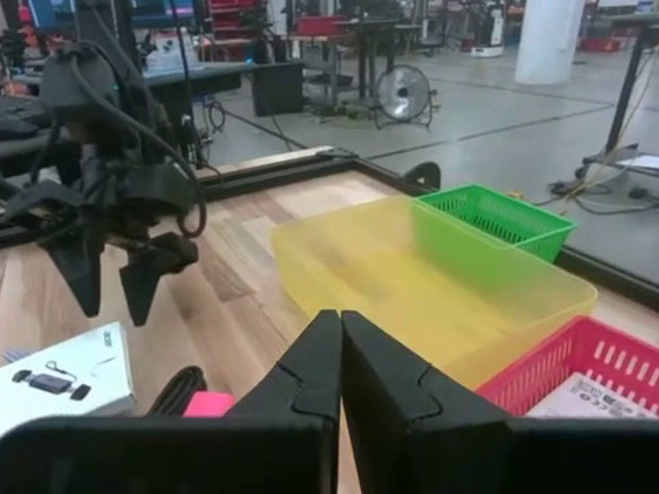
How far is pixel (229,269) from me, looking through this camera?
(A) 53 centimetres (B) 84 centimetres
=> A
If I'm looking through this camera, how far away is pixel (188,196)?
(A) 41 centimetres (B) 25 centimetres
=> A
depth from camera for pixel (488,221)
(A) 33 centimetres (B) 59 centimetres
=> B
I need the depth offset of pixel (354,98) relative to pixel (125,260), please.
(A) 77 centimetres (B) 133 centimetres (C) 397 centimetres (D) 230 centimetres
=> C
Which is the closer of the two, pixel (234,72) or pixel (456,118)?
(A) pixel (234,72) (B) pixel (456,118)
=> A
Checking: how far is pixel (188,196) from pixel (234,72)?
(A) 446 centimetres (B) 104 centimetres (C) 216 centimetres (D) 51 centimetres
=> B
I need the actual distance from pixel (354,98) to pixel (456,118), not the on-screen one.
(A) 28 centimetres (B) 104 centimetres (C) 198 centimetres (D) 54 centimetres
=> B
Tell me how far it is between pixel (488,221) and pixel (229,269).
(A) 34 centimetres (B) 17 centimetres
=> A
